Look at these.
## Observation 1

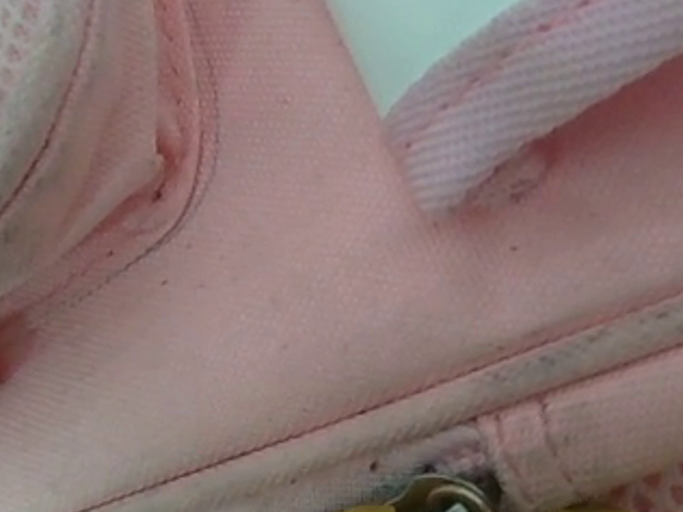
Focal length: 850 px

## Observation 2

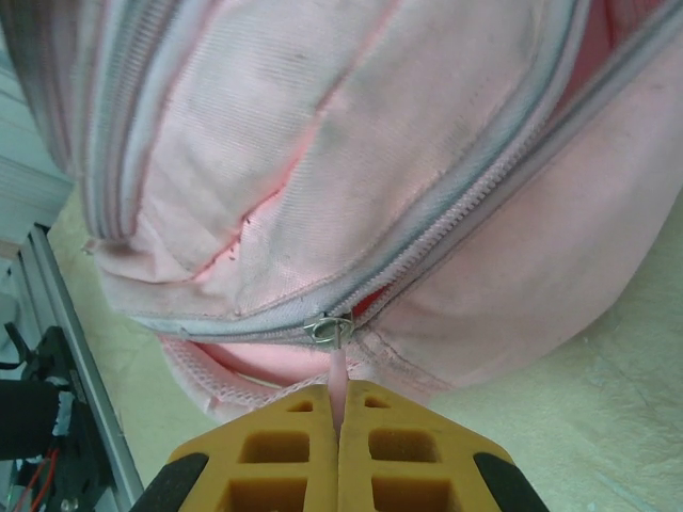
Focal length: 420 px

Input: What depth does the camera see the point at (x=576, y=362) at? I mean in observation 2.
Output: About 16.4 cm.
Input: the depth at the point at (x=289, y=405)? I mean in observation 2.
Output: About 8.0 cm.
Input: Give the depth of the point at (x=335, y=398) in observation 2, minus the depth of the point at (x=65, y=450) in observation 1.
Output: -2.5 cm.
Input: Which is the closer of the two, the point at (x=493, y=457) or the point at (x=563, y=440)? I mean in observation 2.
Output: The point at (x=493, y=457).
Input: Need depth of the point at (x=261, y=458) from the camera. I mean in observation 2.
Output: About 7.1 cm.
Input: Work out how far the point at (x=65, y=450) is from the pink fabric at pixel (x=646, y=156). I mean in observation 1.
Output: About 7.7 cm.
